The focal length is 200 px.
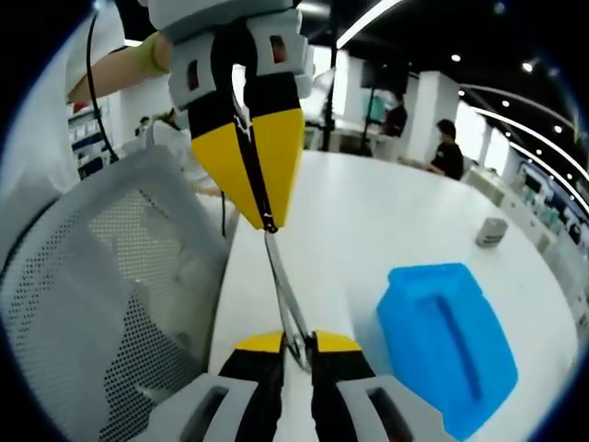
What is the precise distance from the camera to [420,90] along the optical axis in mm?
2326

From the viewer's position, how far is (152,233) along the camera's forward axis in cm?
15.0

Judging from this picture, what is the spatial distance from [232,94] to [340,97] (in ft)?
13.578

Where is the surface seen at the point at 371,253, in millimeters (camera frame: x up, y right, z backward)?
(-24, 101, -254)

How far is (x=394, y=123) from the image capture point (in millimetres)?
1809

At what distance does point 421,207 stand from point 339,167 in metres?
0.265

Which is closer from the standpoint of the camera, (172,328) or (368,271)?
(172,328)

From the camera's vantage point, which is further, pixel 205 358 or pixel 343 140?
pixel 343 140

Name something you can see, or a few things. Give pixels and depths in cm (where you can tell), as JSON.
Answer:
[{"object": "tweezers", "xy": [279, 266]}, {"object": "blue container", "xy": [450, 341], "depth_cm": 14.3}, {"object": "table", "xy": [368, 212], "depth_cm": 34.5}]

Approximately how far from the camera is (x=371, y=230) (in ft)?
0.980

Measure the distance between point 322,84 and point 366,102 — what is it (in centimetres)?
115.3

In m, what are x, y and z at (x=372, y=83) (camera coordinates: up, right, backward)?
(1.332, 0.654, -1.224)

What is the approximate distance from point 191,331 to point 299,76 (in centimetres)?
22.2

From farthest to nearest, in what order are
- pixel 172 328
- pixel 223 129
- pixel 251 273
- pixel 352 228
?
pixel 352 228
pixel 251 273
pixel 172 328
pixel 223 129

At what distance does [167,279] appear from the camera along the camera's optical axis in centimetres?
15.8

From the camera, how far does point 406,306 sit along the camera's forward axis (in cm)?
12.9

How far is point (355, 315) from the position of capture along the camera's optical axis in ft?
0.586

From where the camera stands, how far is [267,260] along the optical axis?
8.99 inches
